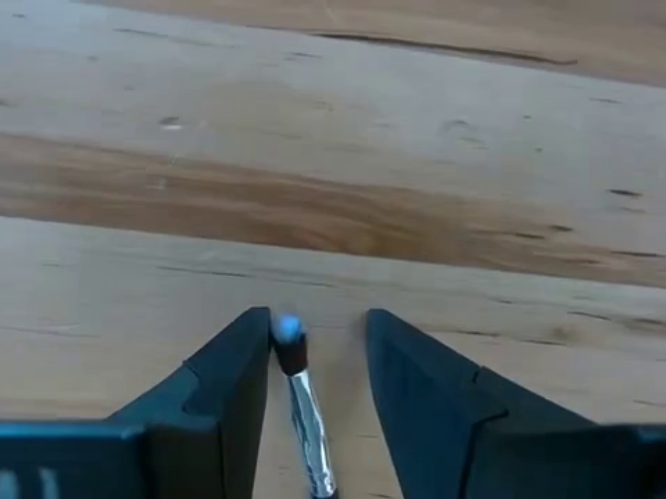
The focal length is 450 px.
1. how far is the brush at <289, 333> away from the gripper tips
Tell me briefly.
My estimate: 0.4 inches.
